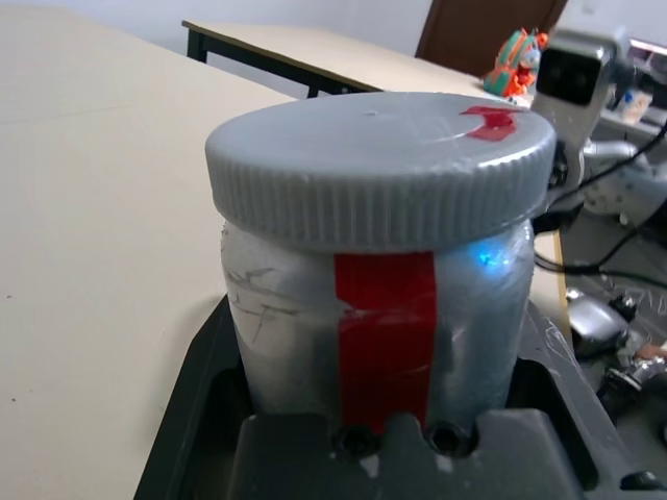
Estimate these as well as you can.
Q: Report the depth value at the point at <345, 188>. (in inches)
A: About 2.2 in from the camera.
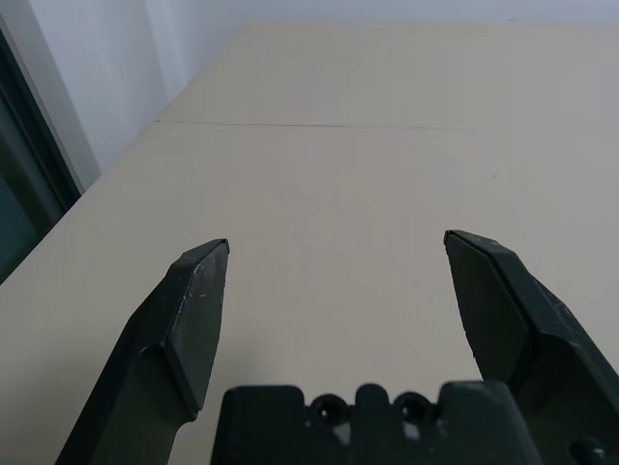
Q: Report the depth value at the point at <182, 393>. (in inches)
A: About 3.4 in from the camera.
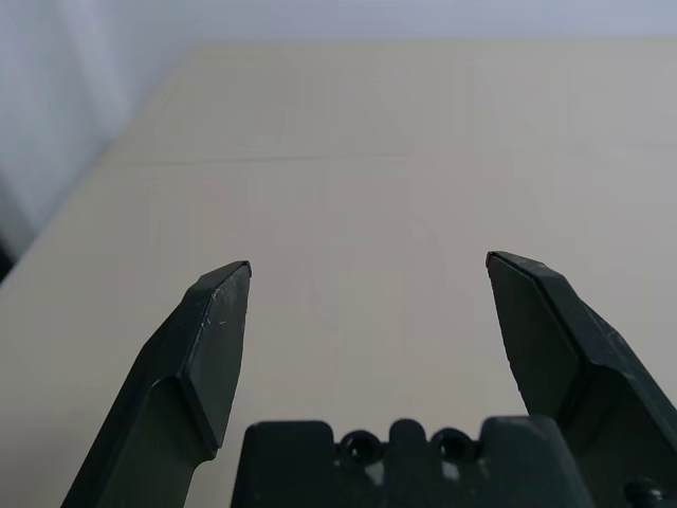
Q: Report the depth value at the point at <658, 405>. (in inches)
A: About 2.7 in from the camera.
